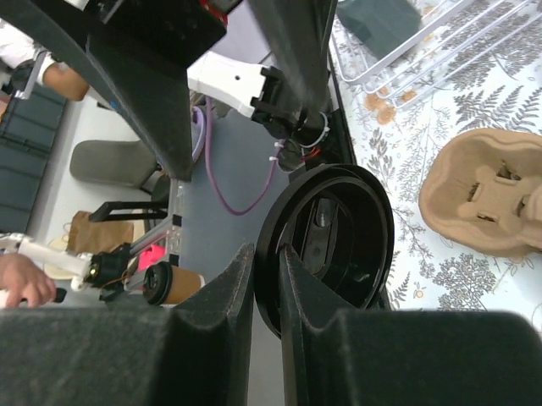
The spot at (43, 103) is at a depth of 87.6 in.
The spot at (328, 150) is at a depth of 21.4 in.
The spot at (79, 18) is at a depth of 6.1 in.
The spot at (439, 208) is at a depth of 12.8 in.
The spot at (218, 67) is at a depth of 18.1 in.
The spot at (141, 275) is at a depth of 36.7 in.
